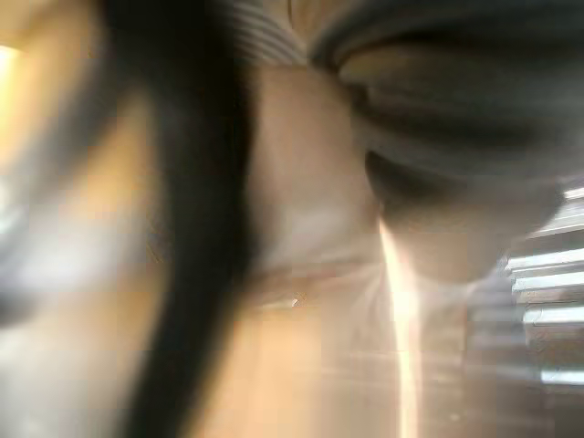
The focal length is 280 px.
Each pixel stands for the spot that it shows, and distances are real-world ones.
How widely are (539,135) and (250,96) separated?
0.093 meters

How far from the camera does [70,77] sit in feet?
0.406

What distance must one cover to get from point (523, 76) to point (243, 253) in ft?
0.328

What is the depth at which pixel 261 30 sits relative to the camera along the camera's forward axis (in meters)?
0.113

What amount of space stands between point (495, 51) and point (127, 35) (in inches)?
5.41

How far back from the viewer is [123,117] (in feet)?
0.405

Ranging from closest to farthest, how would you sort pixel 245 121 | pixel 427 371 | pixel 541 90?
pixel 541 90 < pixel 245 121 < pixel 427 371

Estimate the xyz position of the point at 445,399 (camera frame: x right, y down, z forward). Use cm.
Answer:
(9.4, 10.5, 18.2)

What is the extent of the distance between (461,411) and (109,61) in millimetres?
276

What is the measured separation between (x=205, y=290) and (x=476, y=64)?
117 millimetres

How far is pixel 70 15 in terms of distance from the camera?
0.122m

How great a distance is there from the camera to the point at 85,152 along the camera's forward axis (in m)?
0.125

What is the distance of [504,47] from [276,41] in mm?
83

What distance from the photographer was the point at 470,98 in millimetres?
69

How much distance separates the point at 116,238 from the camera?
0.123 metres

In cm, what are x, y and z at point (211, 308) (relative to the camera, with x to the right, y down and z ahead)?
(-3.8, 3.2, 12.4)

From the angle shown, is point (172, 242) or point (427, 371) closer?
point (172, 242)

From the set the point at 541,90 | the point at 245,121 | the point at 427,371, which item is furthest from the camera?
the point at 427,371

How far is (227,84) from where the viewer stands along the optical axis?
0.114 metres

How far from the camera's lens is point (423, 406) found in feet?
0.519

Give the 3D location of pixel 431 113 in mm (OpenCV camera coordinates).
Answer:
(36, -33, 77)

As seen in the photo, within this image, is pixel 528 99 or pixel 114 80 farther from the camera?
pixel 114 80

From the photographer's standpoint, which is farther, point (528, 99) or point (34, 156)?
point (34, 156)
